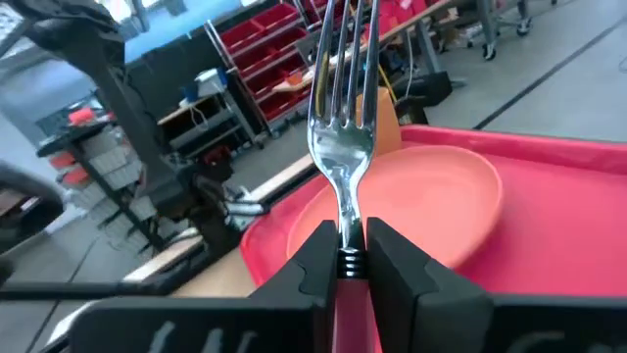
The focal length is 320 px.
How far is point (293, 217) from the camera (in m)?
0.511
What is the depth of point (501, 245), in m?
0.288
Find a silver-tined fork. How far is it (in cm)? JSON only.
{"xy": [340, 141], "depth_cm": 11.7}
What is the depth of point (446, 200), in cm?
35.3
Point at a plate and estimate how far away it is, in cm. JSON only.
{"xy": [432, 185], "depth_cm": 38.3}
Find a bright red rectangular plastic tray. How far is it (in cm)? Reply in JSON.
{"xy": [552, 253], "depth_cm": 25.8}
